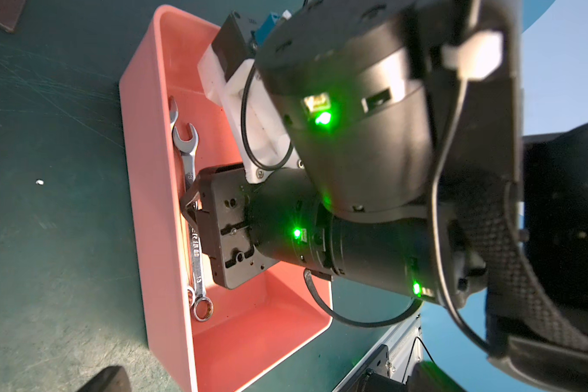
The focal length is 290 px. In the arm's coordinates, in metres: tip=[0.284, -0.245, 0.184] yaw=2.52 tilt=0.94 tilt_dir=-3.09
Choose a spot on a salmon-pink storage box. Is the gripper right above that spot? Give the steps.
Salmon-pink storage box: at (155, 263)
Spot straight below the gripper: (103, 276)
Offset right in the image ≈ 0.019 m
Offset up in the image ≈ 0.011 m
Image right, in the arm's axes = (cos(yaw), sin(yaw)) = (cos(2.52), sin(2.52)) = (-0.813, 0.582)
Image up, in the arm's axes = (-sin(yaw), cos(yaw)) = (-0.582, -0.813)
Move = offset right * image right + offset up * image up = 0.019 * (-0.813, 0.582) + 0.011 * (-0.582, -0.813) = (-0.022, 0.002) m
New position = tip + move = (0.284, -0.245) + (-0.022, 0.002) = (0.262, -0.243) m
Distance to move = sqrt((-0.022)^2 + 0.002^2) = 0.022 m
Lined up (within 0.02 m)? 0.022 >= 0.02, so no
